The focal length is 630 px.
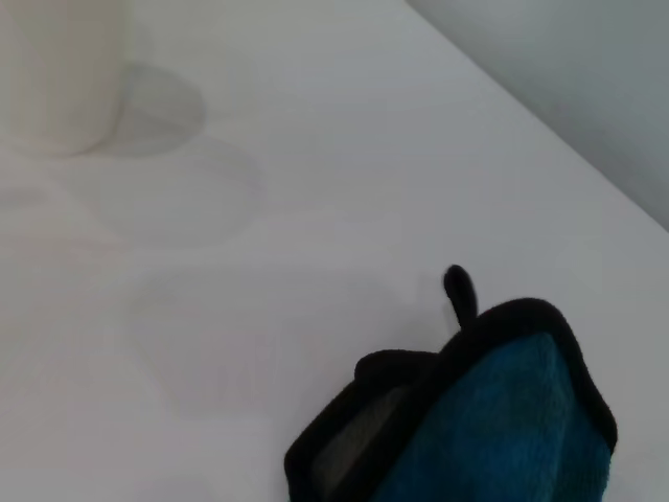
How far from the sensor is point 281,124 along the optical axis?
0.304 meters

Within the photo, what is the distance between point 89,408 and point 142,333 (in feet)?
0.100

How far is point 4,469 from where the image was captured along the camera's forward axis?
0.179 m

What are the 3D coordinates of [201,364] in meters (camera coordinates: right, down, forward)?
(-0.047, 0.037, 0.212)

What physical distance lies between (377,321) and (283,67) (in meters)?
0.163

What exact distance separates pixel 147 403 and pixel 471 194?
0.569 ft

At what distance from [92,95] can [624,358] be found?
231 mm

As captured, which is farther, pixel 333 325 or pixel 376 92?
pixel 376 92

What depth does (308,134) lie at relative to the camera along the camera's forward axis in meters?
0.303

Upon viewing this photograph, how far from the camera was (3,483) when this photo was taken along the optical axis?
6.96 inches

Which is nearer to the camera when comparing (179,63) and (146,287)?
(146,287)

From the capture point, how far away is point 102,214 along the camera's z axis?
24.6 centimetres

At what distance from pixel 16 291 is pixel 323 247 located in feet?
0.367

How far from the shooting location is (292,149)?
0.294 m

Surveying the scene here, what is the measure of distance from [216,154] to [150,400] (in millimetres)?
121

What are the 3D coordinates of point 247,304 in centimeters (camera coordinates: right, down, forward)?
(-3.5, 1.9, 23.1)

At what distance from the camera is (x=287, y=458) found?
19.5cm

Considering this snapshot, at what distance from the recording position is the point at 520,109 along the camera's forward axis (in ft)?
1.174

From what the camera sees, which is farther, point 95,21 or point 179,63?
point 179,63

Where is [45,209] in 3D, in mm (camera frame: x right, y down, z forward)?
(-112, -16, 243)

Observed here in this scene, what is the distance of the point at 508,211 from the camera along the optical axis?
0.967ft
